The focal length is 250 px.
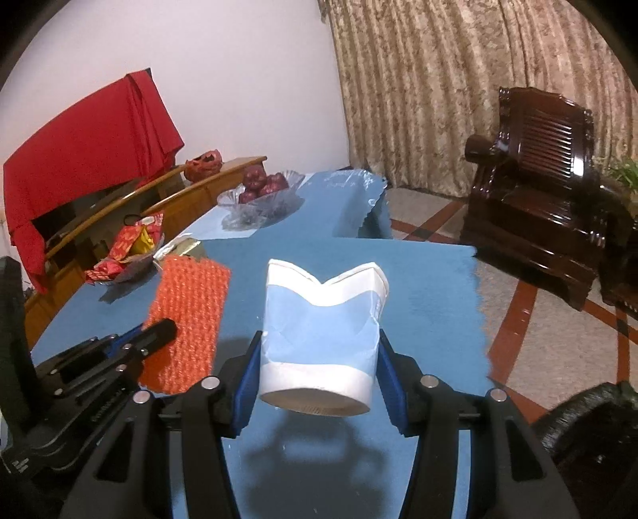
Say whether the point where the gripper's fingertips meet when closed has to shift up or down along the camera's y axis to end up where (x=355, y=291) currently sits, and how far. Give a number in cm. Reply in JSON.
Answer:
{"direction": "up", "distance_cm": 2.8}

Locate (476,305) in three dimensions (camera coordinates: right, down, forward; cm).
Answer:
(22.6, 4.7, 29.9)

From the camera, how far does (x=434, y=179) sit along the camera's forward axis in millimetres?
1873

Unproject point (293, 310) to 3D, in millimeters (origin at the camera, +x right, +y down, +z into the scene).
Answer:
(-12, 17, 109)

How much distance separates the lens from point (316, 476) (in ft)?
0.563

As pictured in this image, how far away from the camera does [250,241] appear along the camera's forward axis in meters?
0.569

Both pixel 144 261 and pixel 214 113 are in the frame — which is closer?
pixel 144 261

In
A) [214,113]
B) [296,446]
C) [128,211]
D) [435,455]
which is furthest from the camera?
[214,113]

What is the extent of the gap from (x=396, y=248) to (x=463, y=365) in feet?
0.793

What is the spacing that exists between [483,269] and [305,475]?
123.2cm

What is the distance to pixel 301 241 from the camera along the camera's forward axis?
0.516 meters

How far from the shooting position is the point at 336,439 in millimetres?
201

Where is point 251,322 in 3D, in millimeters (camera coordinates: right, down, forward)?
(-102, 76, 357)

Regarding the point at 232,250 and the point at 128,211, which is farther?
the point at 128,211

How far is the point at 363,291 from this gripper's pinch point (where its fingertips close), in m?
0.037

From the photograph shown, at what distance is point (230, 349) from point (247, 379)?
268 mm

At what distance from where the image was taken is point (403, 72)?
145.8 centimetres

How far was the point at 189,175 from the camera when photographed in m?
1.238

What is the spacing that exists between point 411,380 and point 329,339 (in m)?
0.039

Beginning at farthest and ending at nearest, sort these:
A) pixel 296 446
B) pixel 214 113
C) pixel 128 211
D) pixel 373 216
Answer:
pixel 214 113 → pixel 128 211 → pixel 373 216 → pixel 296 446

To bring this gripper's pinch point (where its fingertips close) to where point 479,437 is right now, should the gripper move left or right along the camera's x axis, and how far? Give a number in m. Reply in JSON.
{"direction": "right", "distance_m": 0.052}

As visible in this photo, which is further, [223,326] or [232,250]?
[232,250]

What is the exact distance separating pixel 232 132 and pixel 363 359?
189.7 cm

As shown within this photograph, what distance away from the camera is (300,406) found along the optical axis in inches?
4.07

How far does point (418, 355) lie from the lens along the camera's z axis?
0.861 feet

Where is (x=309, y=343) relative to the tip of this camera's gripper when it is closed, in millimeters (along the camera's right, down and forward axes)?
(-5, -6, -28)

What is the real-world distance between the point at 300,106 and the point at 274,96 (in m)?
0.272
